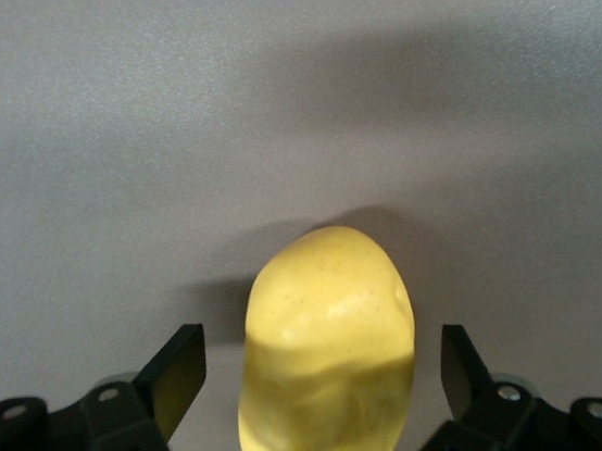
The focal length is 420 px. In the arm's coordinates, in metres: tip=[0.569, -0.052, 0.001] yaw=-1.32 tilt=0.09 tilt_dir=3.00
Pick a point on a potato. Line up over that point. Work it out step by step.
Potato: pixel (328, 342)
Spot straight below the gripper: (323, 354)
Offset right in the image ≈ 0.006 m
Offset up in the image ≈ 0.025 m
Image right, in the arm's axes = (cos(yaw), sin(yaw)) = (cos(-1.32), sin(-1.32)) = (0.248, -0.969)
Image up, in the arm's axes = (-sin(yaw), cos(yaw)) = (0.969, 0.248)
Move = offset right × image right + offset up × image up = 0.006 × (0.248, -0.969) + 0.025 × (0.969, 0.248) = (0.026, 0.000) m
Target = tip + move = (0.569, -0.052) + (0.026, 0.000) = (0.595, -0.052) m
Distance to move = √(0.026² + 0.000²) = 0.026 m
Lined up before moving (within 0.02 m)? 0.026 ≥ 0.02, so no
